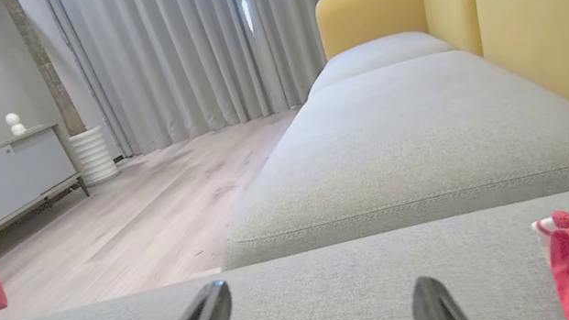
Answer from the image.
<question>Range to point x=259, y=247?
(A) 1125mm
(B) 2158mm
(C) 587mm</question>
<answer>(C) 587mm</answer>
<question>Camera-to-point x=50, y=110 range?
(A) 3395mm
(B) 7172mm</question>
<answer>(A) 3395mm</answer>
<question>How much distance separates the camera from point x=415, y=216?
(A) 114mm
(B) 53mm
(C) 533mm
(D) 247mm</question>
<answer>(C) 533mm</answer>
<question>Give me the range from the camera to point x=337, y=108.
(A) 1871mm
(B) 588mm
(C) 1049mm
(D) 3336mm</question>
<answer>(C) 1049mm</answer>
